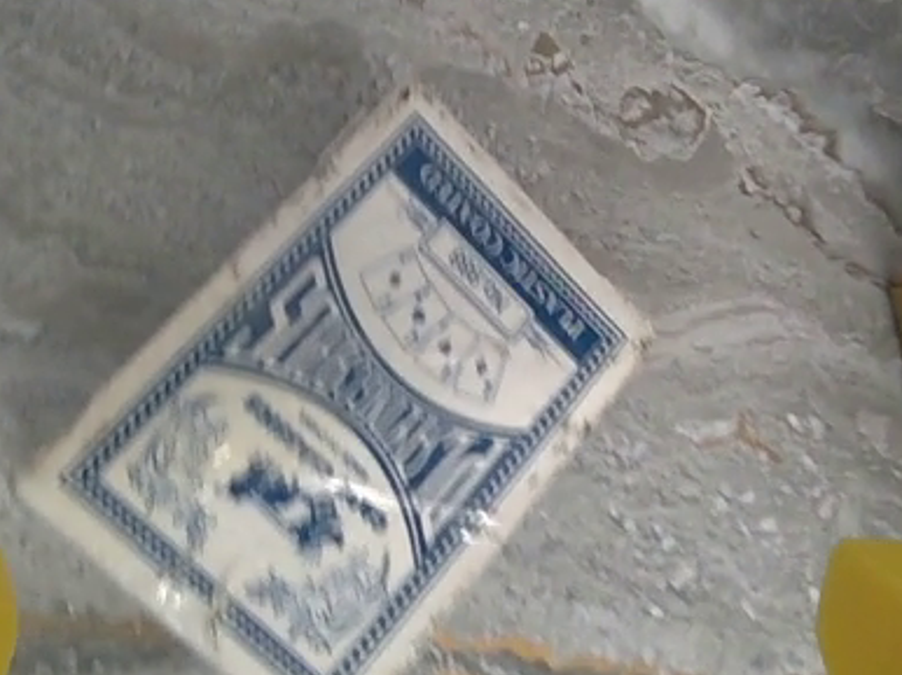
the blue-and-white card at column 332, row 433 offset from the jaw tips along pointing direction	50 millimeters
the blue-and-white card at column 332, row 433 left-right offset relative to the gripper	left 13 millimeters
